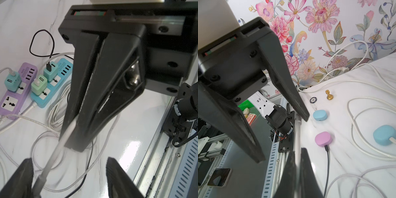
the spot at pixel column 165, row 90-the teal power strip at column 55, row 82 closer to camera	spot at pixel column 165, row 90
distance between the purple power strip at column 16, row 94 and the teal power strip at column 55, row 82 (millimeters)	113
dist the spot at pixel column 145, row 122 to the spot at pixel column 165, row 90 (millimeters)	378
camera range gap the spot at pixel column 124, row 149 over the spot at pixel column 86, row 59 (millimeters)	344
the purple power strip at column 16, row 94 z-depth (millimeters)	376
